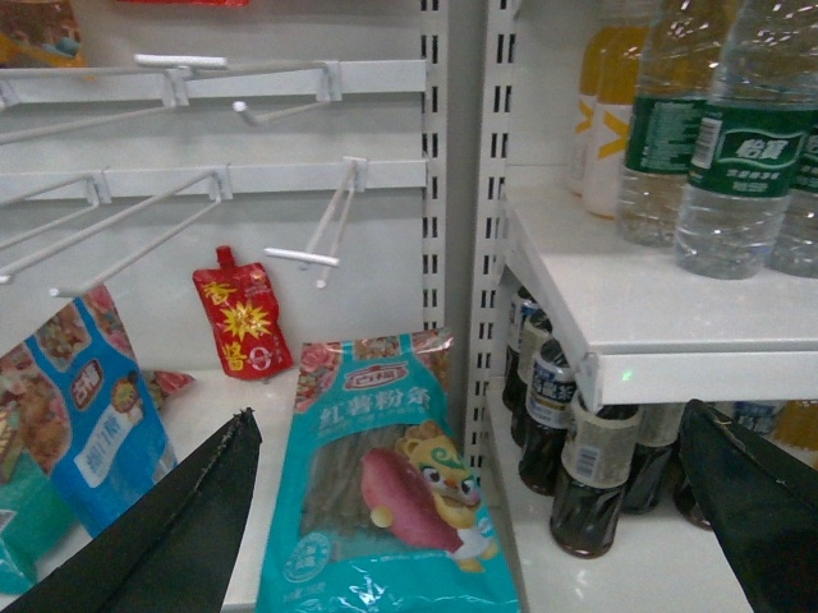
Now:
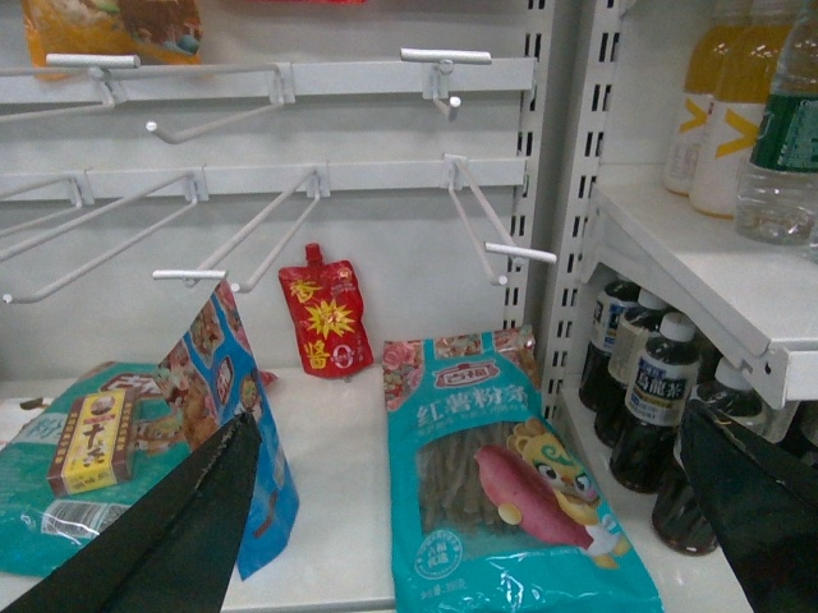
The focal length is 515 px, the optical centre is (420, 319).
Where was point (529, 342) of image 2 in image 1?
[447, 344]
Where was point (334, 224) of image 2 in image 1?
[244, 226]
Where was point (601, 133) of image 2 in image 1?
[505, 134]
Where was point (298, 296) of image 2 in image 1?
[212, 299]
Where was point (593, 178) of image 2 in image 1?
[501, 179]
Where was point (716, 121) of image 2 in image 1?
[597, 123]
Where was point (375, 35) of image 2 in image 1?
[266, 38]
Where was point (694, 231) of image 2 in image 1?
[576, 233]
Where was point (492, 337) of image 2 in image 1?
[410, 339]
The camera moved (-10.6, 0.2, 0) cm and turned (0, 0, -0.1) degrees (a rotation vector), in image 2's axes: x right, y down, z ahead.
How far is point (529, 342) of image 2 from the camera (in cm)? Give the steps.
In image 1: (447, 344)
Lens distortion: small
Corrected for the turn = (447, 344) rotated by (0, 0, 0.1) degrees = (447, 344)
Disparity in x = 447 − 529 = -82 px
Pixels from centre = 447 − 420 = 27 px
Depth = (focal length × move right − pixels from centre × move ahead) / disparity = (515 × (-10.6) − 27 × 0) / (-82) = (-5459 − 0) / (-82) = -5459 / (-82) = 66.6 cm
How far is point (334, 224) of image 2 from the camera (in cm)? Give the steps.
In image 1: (244, 226)
Lens distortion: small
Corrected for the turn = (244, 226) rotated by (0, 0, 0.1) degrees = (244, 226)
Disparity in x = 244 − 334 = -90 px
Pixels from centre = 244 − 420 = -176 px
Depth = (focal length × move right − pixels from centre × move ahead) / disparity = (515 × (-10.6) − (-176) × 0) / (-90) = (-5459 − 0) / (-90) = -5459 / (-90) = 60.7 cm
